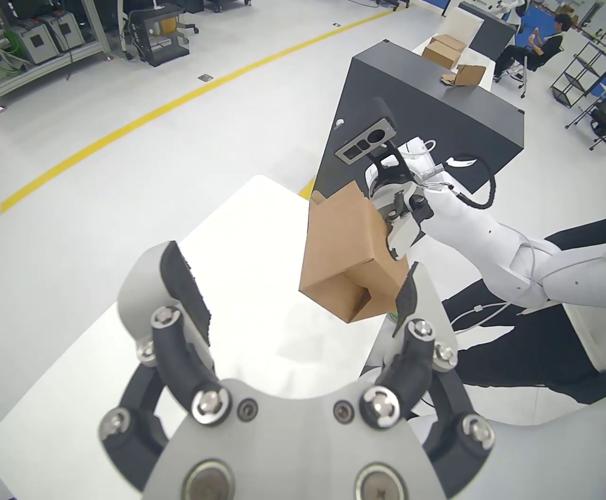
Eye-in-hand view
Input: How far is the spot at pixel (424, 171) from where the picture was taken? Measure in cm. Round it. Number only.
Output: 32
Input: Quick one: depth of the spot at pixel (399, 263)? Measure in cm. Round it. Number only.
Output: 21
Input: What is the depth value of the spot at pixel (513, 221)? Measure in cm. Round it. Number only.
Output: 192
